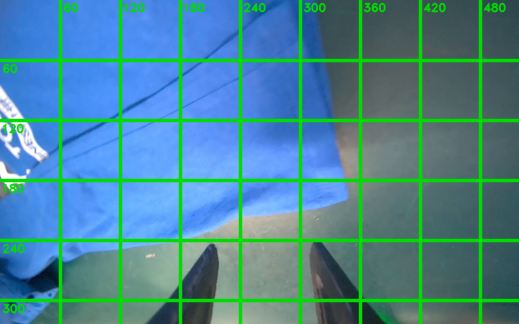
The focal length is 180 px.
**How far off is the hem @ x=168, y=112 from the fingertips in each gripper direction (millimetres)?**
59 to the left, 57 up and 60 forward

